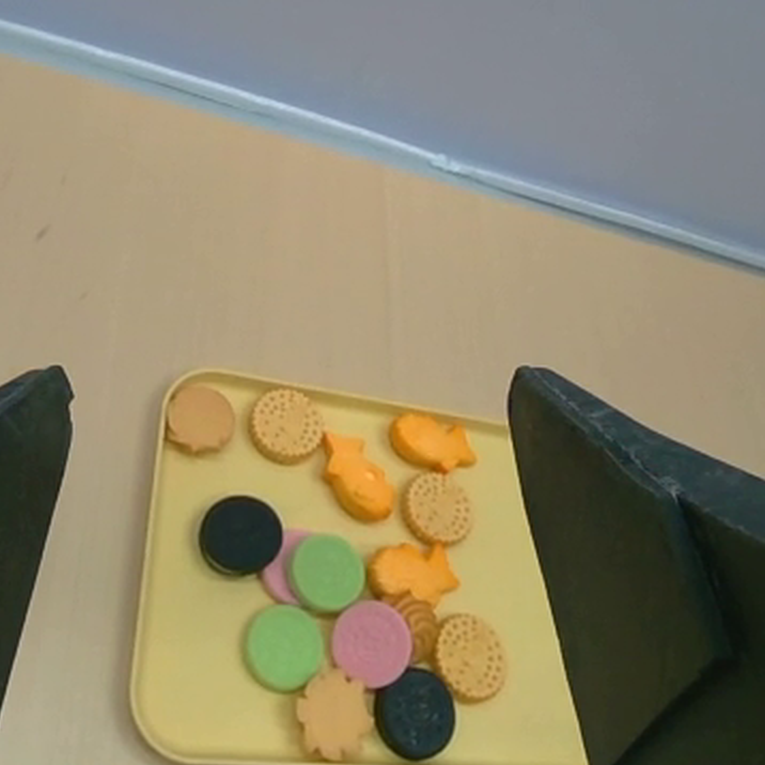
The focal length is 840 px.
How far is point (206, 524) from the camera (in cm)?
46.8
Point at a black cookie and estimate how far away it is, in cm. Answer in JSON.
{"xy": [413, 708], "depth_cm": 45.1}
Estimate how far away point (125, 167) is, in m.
0.611
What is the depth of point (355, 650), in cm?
45.7
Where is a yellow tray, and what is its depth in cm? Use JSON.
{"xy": [199, 708], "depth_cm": 42.5}
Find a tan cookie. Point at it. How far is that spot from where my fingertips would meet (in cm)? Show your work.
Where the fingertips would meet: pixel (289, 383), depth ~ 14.9 cm
Tan cookie: pixel (471, 659), depth ~ 48.3 cm
Forward = object depth - fingertip depth = 48.3 - 14.9 = 33.4 cm
Right of the fingertips ~ 9.2 cm
Down from the fingertips ~ 19.7 cm
Distance = sqrt(forward**2 + right**2 + down**2) = sqrt(33.4**2 + 9.2**2 + 19.7**2) = 39.9 cm
